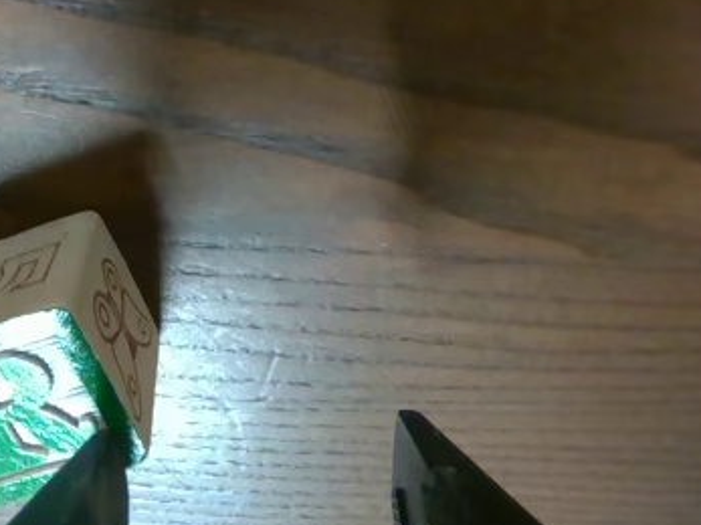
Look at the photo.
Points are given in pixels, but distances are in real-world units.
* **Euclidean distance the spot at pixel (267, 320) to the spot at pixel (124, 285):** 0.028 m
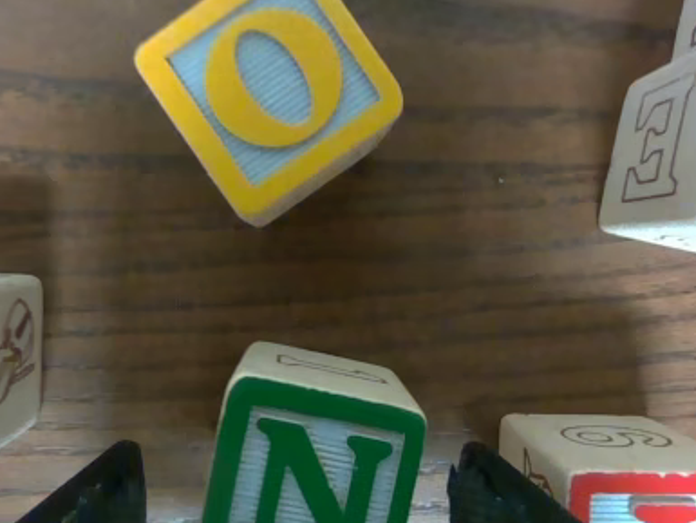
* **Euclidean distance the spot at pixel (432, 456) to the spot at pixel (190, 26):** 0.089 m
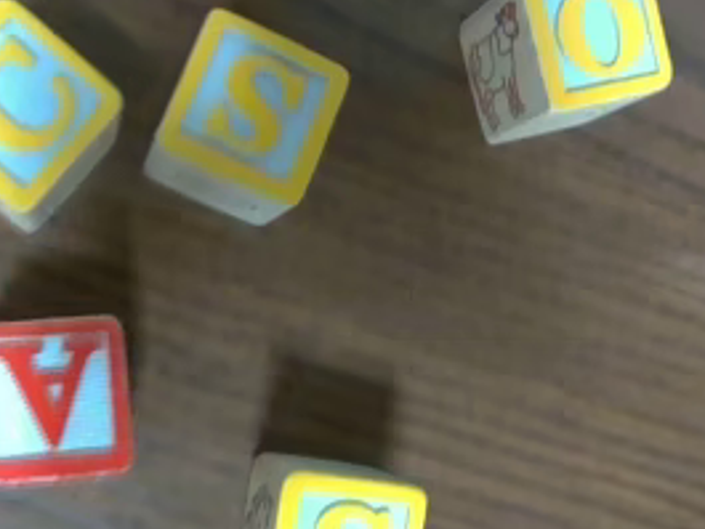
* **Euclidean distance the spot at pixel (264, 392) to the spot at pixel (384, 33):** 0.088 m
